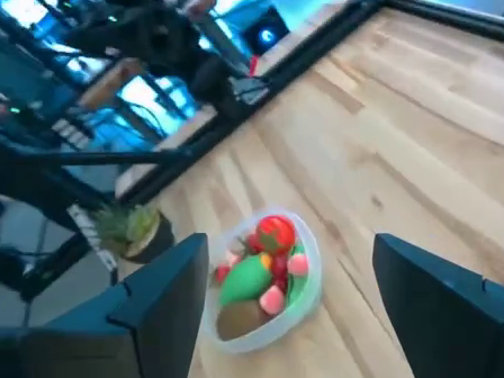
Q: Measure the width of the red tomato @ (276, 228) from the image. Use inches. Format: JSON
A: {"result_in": 1.9}
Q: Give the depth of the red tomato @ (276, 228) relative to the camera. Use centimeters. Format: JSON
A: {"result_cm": 46.3}
